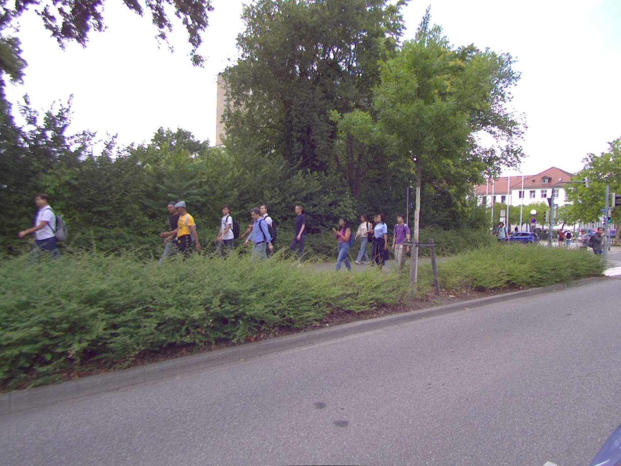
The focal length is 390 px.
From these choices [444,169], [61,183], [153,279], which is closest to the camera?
[153,279]

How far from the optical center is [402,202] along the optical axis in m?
18.4

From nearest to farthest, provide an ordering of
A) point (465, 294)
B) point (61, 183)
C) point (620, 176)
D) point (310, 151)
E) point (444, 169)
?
point (465, 294) → point (61, 183) → point (310, 151) → point (444, 169) → point (620, 176)

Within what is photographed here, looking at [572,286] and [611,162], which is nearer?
[572,286]

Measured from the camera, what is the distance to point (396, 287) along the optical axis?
22.3 feet

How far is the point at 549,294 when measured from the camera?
8.87 metres

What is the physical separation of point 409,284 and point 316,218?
8.14 metres

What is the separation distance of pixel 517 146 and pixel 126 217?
29.6m

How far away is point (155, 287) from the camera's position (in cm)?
435

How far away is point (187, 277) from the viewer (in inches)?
187

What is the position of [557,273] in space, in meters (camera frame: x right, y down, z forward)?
(6.91, 1.08, 10.51)

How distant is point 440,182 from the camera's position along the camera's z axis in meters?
23.9

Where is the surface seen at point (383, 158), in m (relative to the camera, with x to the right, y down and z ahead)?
(3.15, -3.09, 16.36)

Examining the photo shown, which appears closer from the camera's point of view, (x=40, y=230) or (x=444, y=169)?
(x=40, y=230)

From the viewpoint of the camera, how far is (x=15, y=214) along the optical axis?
347 inches

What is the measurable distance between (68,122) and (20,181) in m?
2.02

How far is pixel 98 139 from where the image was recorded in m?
11.2

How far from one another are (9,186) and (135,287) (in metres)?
6.70

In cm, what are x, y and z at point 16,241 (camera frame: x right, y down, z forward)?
(-645, 18, 875)

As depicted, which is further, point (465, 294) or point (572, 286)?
point (572, 286)

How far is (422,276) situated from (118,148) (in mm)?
8342

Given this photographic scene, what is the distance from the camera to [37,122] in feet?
31.0

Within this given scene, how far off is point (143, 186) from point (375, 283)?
7.67m
